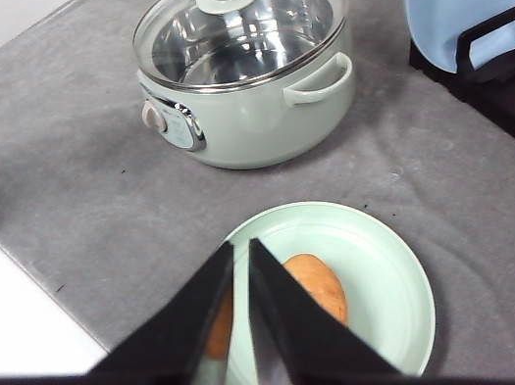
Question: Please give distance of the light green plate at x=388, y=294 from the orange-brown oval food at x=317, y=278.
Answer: 0.074m

